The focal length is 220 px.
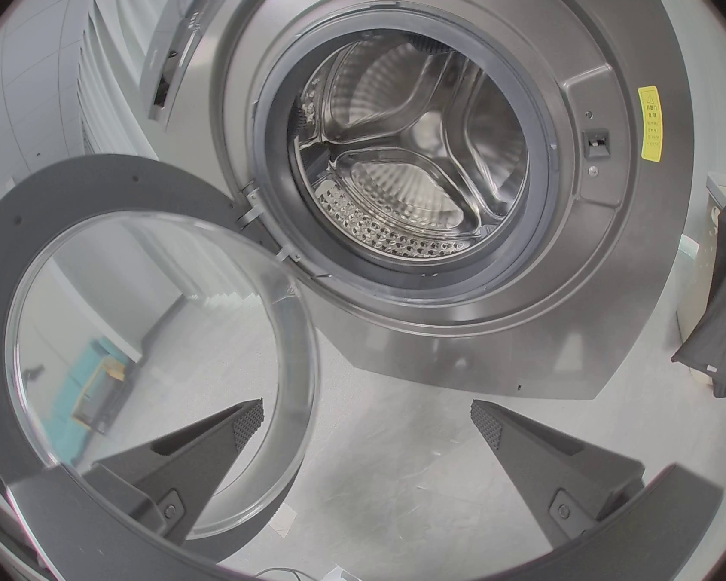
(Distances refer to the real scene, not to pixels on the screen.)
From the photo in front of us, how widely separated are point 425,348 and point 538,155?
1.067 ft

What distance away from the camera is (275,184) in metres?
0.266

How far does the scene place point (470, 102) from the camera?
299 mm

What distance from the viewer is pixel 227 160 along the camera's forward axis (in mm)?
258

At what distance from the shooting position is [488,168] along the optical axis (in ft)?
1.214

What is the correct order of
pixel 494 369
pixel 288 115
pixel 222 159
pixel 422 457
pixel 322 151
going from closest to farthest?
pixel 288 115
pixel 222 159
pixel 494 369
pixel 422 457
pixel 322 151

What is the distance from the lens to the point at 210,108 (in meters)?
0.194

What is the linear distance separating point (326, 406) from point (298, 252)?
472 millimetres

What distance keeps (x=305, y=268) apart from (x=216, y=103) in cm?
27.8

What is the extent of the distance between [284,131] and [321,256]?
0.180 m

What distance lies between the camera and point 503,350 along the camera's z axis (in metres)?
0.292

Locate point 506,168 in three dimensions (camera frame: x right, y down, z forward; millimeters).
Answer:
(273, -231, 348)

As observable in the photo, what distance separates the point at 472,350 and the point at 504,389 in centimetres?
15.1

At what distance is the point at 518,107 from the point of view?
0.350ft

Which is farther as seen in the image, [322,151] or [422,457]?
[322,151]

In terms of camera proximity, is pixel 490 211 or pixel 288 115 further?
pixel 490 211

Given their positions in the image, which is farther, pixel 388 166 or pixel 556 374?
pixel 388 166

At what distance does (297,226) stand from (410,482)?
20.59 inches

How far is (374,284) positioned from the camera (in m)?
0.328

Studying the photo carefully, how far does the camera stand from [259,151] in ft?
0.739

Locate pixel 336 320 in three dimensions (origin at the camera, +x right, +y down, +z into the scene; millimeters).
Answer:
(-53, 60, 449)

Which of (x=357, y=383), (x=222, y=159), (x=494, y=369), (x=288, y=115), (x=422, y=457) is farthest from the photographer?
(x=357, y=383)

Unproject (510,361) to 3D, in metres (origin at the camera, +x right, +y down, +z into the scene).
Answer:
(0.231, 0.110, 0.301)
